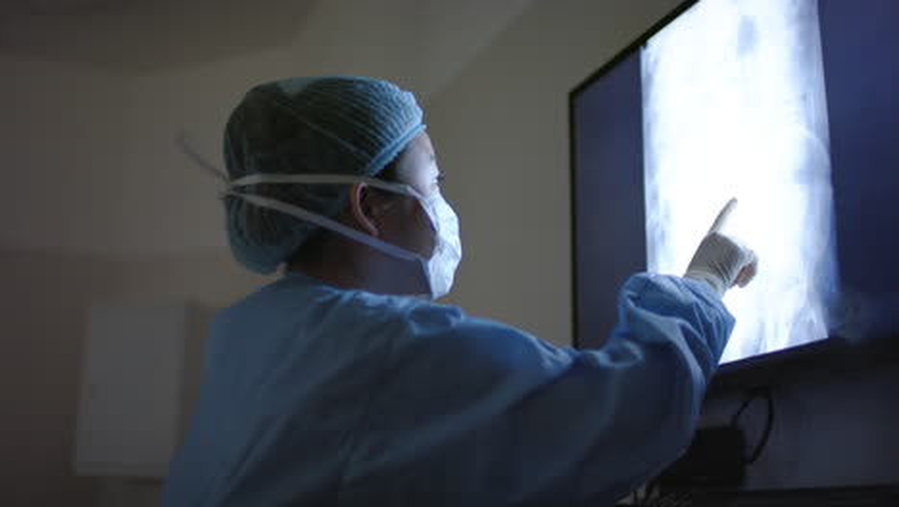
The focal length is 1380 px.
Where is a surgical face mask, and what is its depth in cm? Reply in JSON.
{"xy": [431, 206], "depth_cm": 157.8}
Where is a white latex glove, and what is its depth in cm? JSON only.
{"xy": [723, 258], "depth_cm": 153.4}
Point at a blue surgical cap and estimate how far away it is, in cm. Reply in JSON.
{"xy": [308, 150], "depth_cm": 151.7}
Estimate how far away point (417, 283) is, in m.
1.57
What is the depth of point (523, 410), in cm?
128.5
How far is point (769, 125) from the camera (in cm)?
169.8
